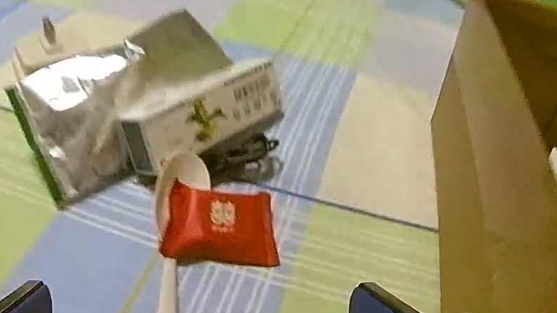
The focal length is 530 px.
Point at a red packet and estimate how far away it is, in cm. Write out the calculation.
Pixel: (210, 226)
Opposite edges: (169, 219), (273, 233)
Size in the image = √((273 - 169)² + (233 - 219)²) = 105 px
True size ≈ 6.1 cm
Distance from the camera = focal length × true size / size in the image = 530 × 6.1 / 105 = 30.8 cm
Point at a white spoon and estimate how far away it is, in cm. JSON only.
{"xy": [183, 166], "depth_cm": 32.9}
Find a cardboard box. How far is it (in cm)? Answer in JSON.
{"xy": [533, 79], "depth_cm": 34.8}
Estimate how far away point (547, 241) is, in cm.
15.8
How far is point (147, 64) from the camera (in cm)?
34.9
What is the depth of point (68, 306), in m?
0.270
